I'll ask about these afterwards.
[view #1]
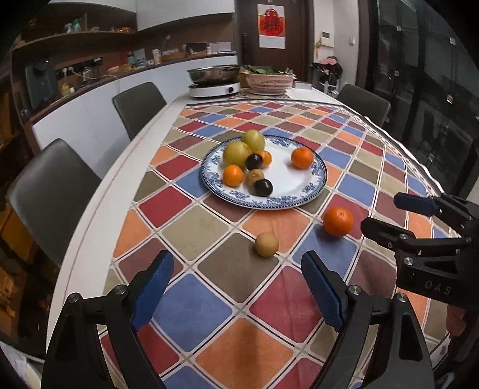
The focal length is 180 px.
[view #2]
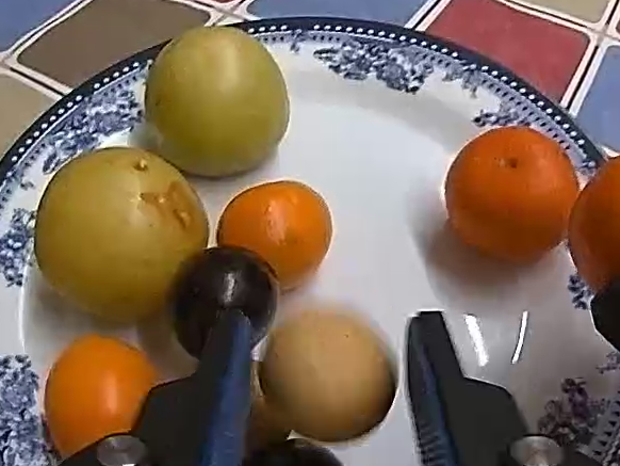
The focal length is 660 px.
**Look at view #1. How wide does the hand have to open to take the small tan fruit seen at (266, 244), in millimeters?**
27

